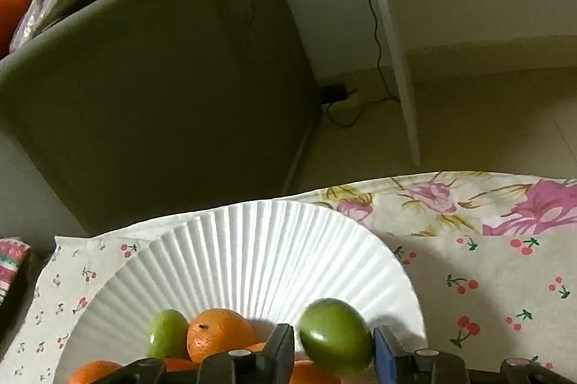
To end up at the bright green fruit at (334, 334), does the ribbed white plate at (263, 259) have to move farther from the camera or closer to it?
A) closer
B) farther
A
As seen in the frame, should the ribbed white plate at (263, 259) be carried up or down to reach the bright green fruit at (334, 334)?
A) down
B) up
A
Please say whether the bright green fruit at (334, 334) is narrow enough for gripper fingers that open to 1 centimeter.
A) Yes
B) No
B
